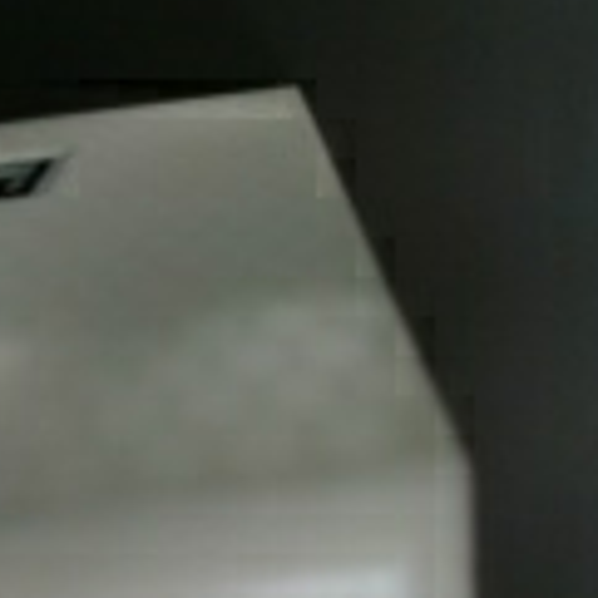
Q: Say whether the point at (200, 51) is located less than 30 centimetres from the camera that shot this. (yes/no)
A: yes
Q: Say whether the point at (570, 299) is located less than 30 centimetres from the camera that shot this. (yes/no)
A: yes
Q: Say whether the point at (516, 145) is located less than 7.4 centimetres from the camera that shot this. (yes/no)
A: no
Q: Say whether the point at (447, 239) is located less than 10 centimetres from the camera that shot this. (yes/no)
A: no
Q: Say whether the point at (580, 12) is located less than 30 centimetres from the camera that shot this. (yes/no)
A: yes
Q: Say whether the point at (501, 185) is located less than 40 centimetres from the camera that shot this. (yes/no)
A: yes
